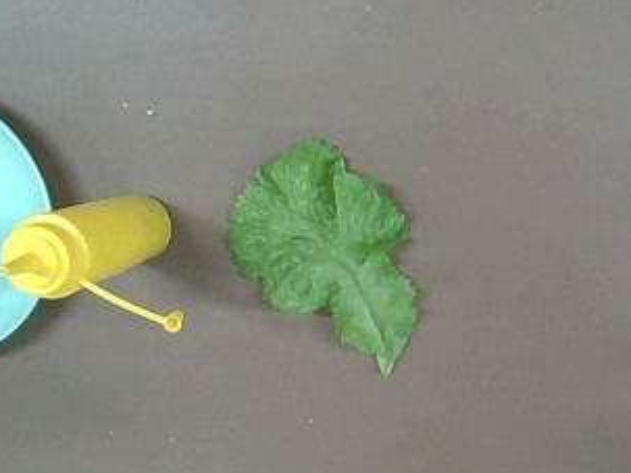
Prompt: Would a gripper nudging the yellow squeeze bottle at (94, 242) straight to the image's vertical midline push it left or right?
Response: right

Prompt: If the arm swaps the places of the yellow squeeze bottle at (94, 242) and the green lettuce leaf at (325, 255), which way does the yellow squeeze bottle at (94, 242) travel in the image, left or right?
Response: right

